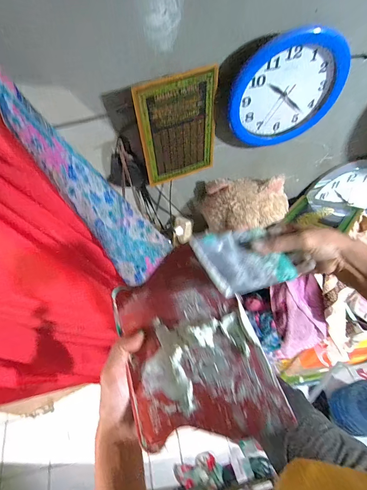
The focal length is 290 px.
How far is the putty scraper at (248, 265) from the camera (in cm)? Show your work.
Edge pixels: (213, 284), (309, 257)
Actual size ≈ 11.0 cm
Apparent size = sqrt((309 - 213)^2 + (284 - 257)^2) = 100 px
Depth = focal length * actual size / apparent size = 290 * 11.0 / 100 = 31.9 cm
